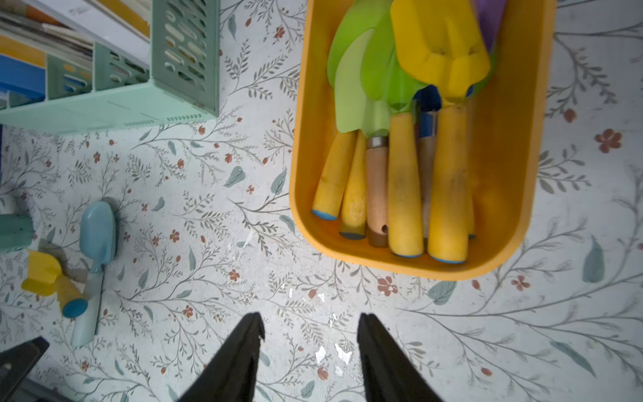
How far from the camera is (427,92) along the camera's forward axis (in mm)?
183

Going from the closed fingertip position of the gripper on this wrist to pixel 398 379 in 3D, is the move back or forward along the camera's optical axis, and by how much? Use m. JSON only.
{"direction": "back", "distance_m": 0.032}

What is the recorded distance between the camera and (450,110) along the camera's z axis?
0.517ft

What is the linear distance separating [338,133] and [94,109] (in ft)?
0.962

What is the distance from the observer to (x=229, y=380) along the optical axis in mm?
62

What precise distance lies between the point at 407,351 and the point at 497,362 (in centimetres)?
7.4

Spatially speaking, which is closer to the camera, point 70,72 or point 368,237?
point 368,237

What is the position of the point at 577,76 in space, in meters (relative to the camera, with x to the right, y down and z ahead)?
(0.221, -0.093, 0.187)

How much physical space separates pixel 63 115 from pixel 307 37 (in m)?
0.332

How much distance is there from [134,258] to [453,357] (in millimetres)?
422

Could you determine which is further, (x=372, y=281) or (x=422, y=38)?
(x=372, y=281)

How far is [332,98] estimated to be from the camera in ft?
0.777

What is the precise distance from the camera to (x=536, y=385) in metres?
0.191

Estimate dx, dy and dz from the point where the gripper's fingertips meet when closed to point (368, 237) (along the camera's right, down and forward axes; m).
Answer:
(0.050, -0.018, 0.104)

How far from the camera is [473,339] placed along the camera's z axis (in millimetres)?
206

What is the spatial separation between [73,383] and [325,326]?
45.5 cm

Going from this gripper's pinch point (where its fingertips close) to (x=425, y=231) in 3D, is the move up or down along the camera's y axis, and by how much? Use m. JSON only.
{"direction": "up", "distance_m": 0.025}

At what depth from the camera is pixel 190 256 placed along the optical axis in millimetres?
305

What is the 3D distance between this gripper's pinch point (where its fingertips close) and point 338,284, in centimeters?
15.7

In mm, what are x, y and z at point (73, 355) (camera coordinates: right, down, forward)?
(-396, 247, 374)

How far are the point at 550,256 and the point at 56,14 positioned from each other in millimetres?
479

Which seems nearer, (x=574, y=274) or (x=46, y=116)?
(x=574, y=274)

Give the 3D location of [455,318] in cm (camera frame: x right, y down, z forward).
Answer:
(13.5, 10.6, 21.1)

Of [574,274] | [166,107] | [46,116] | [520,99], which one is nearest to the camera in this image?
[520,99]

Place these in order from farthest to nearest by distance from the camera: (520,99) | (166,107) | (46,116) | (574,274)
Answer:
(46,116), (166,107), (574,274), (520,99)

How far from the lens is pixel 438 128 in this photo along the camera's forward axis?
16.6cm

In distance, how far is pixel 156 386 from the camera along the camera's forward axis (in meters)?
0.318
